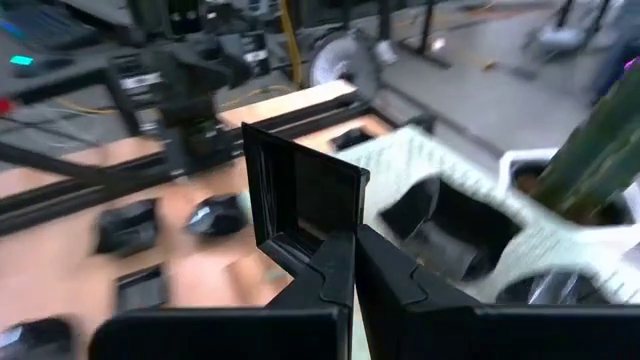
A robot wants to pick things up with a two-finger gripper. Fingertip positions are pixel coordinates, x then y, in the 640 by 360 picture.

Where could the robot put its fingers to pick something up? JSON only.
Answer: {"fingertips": [[139, 253], [160, 206]]}

